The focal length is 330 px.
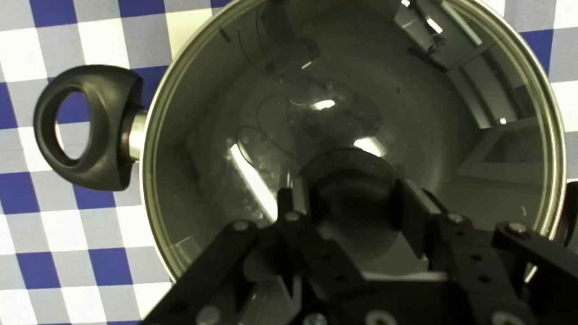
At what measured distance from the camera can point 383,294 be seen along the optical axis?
0.080 meters

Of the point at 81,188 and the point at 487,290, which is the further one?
the point at 81,188

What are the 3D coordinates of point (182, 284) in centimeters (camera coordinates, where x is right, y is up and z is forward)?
(-2.9, -3.3, 9.1)

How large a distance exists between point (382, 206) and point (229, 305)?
89 mm

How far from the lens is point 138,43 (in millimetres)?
292

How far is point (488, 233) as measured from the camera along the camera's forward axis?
12.7cm

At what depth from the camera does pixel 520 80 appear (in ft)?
0.637

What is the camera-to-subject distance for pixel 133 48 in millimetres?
294

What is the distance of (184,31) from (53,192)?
209 millimetres

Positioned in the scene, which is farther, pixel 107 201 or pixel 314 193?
pixel 107 201

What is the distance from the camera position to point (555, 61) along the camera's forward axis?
279 mm

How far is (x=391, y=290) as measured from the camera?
92mm

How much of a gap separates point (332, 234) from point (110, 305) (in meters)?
0.318

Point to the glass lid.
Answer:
(343, 122)

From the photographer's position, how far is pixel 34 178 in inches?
12.98

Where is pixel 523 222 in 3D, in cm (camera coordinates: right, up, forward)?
(14.4, -3.7, 20.4)

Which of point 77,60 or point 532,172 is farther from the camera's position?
point 77,60
